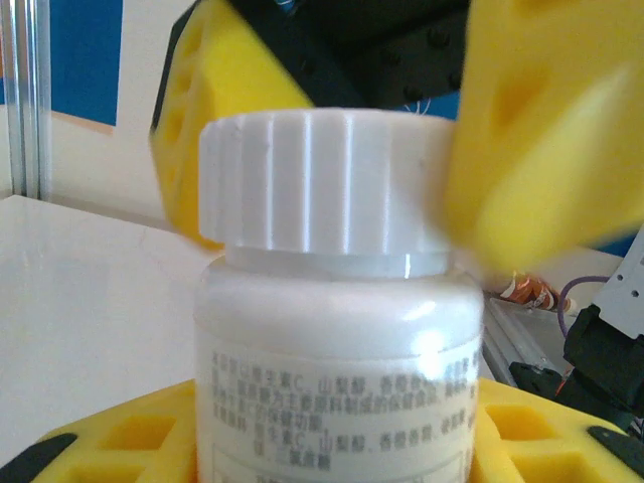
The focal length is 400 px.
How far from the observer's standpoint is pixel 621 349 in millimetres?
352

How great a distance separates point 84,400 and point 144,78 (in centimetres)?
46.4

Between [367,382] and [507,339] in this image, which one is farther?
[507,339]

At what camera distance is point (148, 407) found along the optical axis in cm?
7.2

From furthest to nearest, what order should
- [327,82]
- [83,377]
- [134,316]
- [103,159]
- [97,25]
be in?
[103,159], [97,25], [134,316], [83,377], [327,82]

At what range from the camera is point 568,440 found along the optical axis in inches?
2.41

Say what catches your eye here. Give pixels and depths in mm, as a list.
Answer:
- bottle (337, 332): 48 mm

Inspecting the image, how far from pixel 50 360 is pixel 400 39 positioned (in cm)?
38.0

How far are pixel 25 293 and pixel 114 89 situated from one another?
1.104 feet

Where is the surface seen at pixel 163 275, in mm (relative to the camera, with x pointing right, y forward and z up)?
(-203, 503, -44)

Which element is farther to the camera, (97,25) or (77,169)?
(77,169)

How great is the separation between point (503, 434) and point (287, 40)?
0.112 meters

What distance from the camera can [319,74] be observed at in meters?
0.124

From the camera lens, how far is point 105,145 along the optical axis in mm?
620

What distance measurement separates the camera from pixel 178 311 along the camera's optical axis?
0.446 meters

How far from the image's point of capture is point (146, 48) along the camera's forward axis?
0.570 m

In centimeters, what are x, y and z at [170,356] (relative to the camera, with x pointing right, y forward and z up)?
(-14.7, 38.0, -11.2)

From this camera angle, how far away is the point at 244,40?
10.3 centimetres
